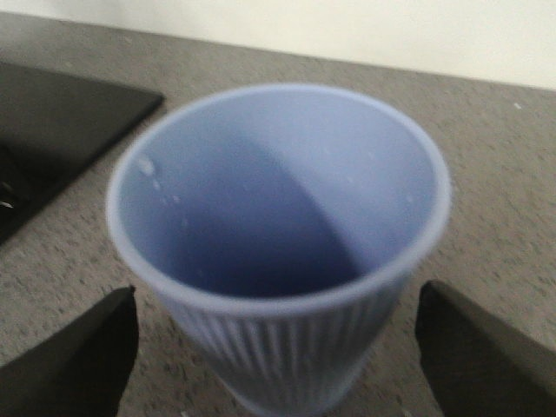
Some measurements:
1. I need to point straight at the pale blue ribbed cup near x=278, y=217. How much left/right, how much up/down? No need to be exact.
0 centimeters to the left, 1 centimeter up.
2. From where this photo was taken, how far away is the pale blue ribbed cup near x=278, y=217?
A: 16 centimeters B: 8 centimeters C: 4 centimeters
A: 16 centimeters
